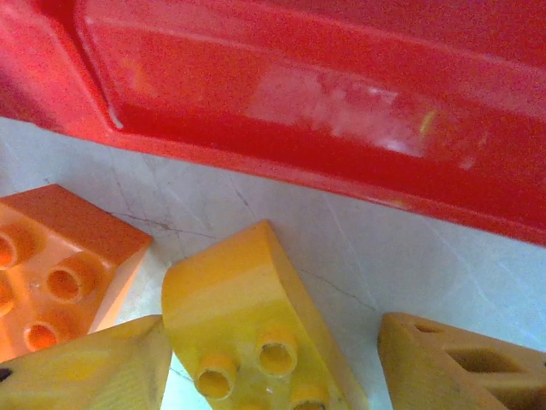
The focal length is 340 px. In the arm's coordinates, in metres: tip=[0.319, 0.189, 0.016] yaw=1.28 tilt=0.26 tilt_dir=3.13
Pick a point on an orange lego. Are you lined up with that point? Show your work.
Orange lego: pixel (65, 248)
Going straight down, the gripper lands at: (274, 332)
Gap right in the image ≈ -0.045 m
Gap up in the image ≈ 0.029 m
Image right, in the arm's axes = (cos(yaw), sin(yaw)) = (cos(1.28), sin(1.28)) = (0.287, 0.958)
Image up, in the arm's axes = (-sin(yaw), cos(yaw)) = (-0.958, 0.287)
Move = gap right × image right + gap up × image up = -0.045 × (0.287, 0.958) + 0.029 × (-0.958, 0.287) = (-0.041, -0.035) m
Goal = tip + move = (0.319, 0.189) + (-0.041, -0.035) = (0.278, 0.154) m
Distance to move = √((-0.041)² + (-0.035)²) = 0.054 m
Lined up (within 0.02 m)? 0.054 ≥ 0.02, so no
